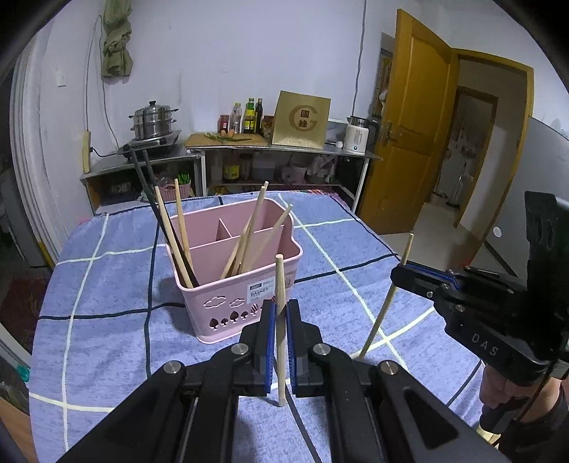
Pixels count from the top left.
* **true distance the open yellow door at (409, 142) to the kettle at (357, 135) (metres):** 0.551
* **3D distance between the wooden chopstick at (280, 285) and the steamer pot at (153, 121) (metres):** 1.275
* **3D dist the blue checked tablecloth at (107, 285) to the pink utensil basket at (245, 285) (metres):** 0.280
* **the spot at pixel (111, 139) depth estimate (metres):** 1.036
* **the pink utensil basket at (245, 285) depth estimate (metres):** 0.232
